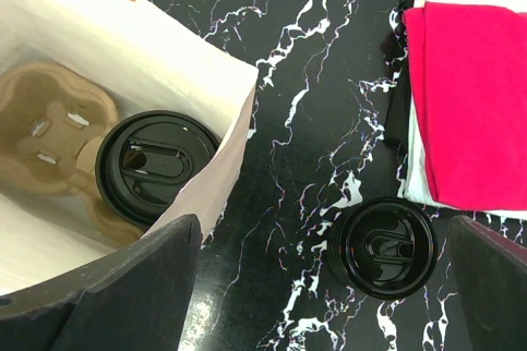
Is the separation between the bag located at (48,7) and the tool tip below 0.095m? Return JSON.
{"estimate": false}

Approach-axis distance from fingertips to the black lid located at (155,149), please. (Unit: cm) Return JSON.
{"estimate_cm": 12.2}

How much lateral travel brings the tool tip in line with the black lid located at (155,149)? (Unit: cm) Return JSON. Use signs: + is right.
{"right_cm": -11.8}

